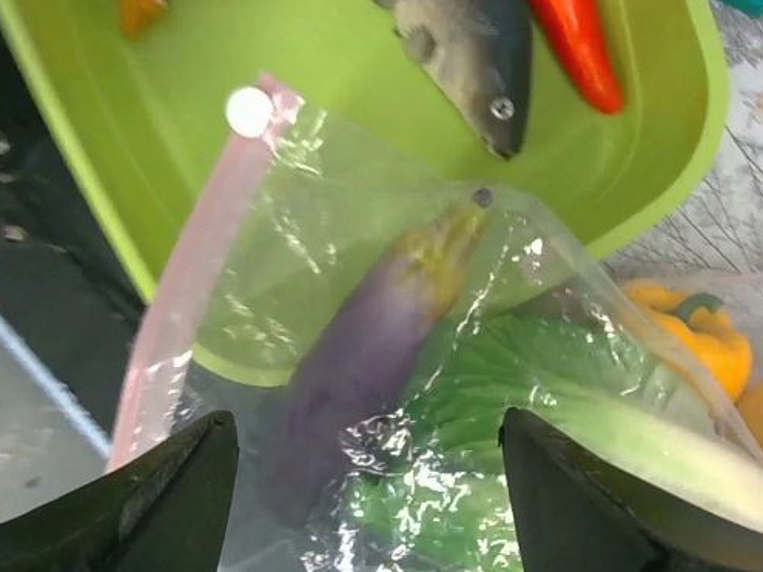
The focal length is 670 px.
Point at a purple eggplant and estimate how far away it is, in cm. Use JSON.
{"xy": [349, 381], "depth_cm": 24.0}
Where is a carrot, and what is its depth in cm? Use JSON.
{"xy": [571, 8], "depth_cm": 32.5}
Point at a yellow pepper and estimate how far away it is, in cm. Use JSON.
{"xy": [689, 313], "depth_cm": 30.7}
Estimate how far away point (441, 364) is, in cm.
24.3
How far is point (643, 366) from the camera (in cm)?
25.1
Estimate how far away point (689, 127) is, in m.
0.290
